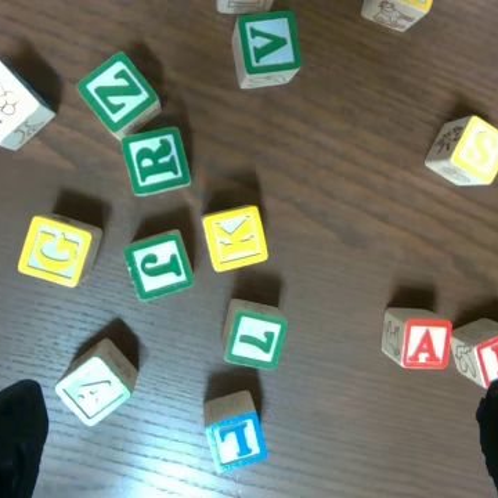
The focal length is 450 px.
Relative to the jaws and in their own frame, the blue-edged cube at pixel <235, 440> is 12 millimeters to the left, 134 millimeters down and 107 millimeters forward.
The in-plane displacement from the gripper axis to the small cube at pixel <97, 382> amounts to 85 millimeters to the left and 95 millimeters down.
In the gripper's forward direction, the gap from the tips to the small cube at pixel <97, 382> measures 110 millimeters.
